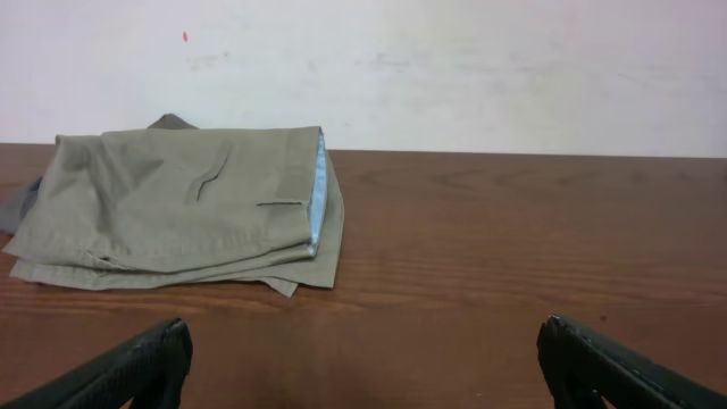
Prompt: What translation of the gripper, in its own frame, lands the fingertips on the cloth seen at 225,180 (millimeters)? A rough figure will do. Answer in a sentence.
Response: Move 151 millimetres to the left, 77 millimetres down and 296 millimetres forward.

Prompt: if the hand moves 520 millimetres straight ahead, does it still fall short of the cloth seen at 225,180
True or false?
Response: False

